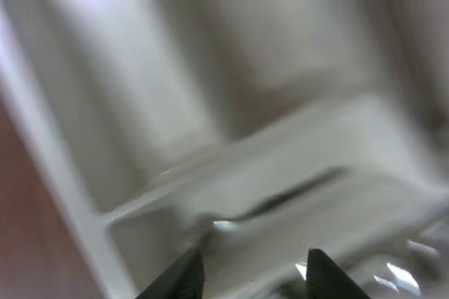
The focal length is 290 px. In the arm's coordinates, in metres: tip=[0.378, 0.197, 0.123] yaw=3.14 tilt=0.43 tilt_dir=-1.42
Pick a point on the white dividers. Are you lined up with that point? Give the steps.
White dividers: at (237, 189)
Spot straight below the gripper: (264, 200)
Gap right in the image ~ -0.022 m
Gap up in the image ~ 0.009 m
Image right, in the arm's axes = (cos(yaw), sin(yaw)) = (cos(3.14), sin(3.14)) = (-1.000, 0.002)
Image up, in the arm's axes = (-sin(yaw), cos(yaw)) = (-0.002, -1.000)
Move = gap right * image right + gap up * image up = -0.022 * (-1.000, 0.002) + 0.009 * (-0.002, -1.000) = (0.022, -0.009) m
Target = tip + move = (0.378, 0.197) + (0.022, -0.009) = (0.400, 0.188) m
Distance to move = sqrt(0.022**2 + (-0.009)**2) = 0.024 m
Lined up (within 0.02 m)? 0.024 >= 0.02, so no
